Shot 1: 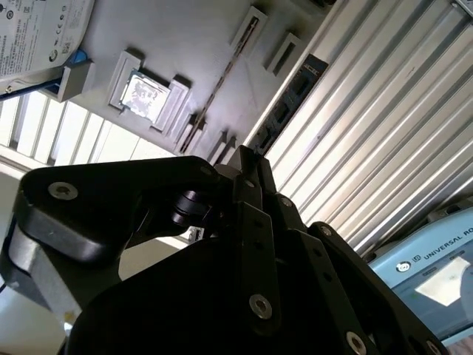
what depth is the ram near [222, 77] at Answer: Around 268 millimeters.
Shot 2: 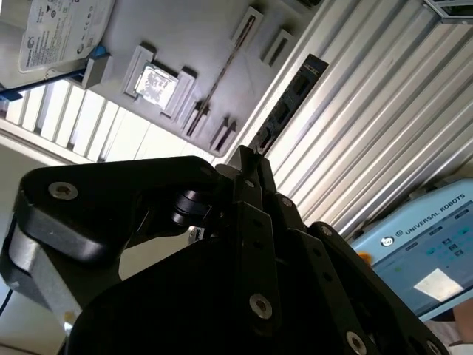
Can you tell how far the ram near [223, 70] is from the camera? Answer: That's 308 millimeters.
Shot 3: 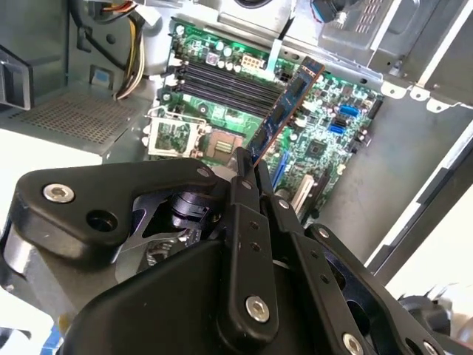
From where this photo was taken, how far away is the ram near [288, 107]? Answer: The camera is 150 millimeters from the ram near [288, 107].
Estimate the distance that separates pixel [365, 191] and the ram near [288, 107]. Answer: The distance is about 222 millimeters.
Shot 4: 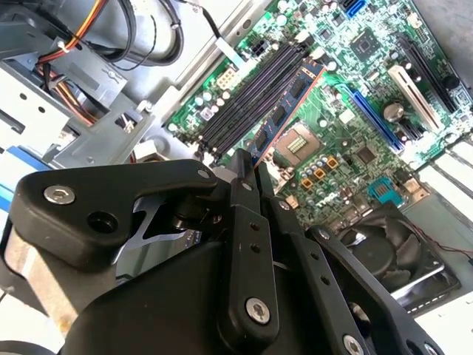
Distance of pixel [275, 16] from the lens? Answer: Around 263 millimeters.
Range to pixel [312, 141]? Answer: It's about 320 millimeters away.
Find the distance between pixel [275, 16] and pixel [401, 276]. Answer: Roughly 251 millimeters in a straight line.
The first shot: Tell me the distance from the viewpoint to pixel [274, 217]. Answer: I'd say 114 millimeters.
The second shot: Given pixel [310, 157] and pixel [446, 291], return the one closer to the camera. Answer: It looks like pixel [310, 157] is nearer.
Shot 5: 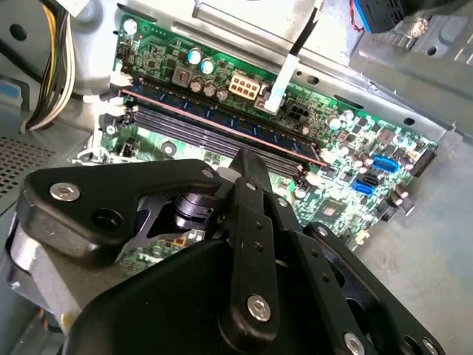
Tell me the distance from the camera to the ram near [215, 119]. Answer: I'd say 185 millimeters.
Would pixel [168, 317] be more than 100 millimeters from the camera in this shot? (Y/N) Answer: N
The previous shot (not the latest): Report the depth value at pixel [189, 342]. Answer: It's about 58 millimeters away.
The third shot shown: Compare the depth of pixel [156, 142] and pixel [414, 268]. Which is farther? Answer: That's pixel [414, 268].
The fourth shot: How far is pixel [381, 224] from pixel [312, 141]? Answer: Around 111 millimeters.
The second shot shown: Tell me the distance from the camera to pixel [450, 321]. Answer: Pixel [450, 321] sits about 610 millimeters away.
